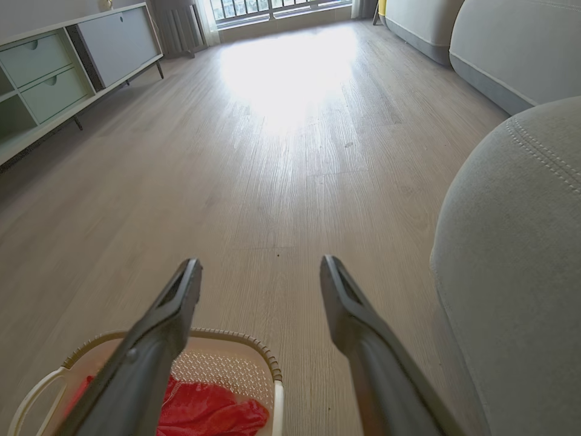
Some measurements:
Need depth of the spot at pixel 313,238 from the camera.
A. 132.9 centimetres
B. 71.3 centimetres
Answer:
B. 71.3 centimetres
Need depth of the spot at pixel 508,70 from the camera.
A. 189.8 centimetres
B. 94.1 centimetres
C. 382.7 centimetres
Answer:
B. 94.1 centimetres
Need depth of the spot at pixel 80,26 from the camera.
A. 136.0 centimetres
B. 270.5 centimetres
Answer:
A. 136.0 centimetres
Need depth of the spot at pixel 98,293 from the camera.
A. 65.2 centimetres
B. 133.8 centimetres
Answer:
A. 65.2 centimetres
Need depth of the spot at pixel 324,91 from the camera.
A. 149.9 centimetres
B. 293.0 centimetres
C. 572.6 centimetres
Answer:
A. 149.9 centimetres
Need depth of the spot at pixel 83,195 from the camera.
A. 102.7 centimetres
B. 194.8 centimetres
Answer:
A. 102.7 centimetres
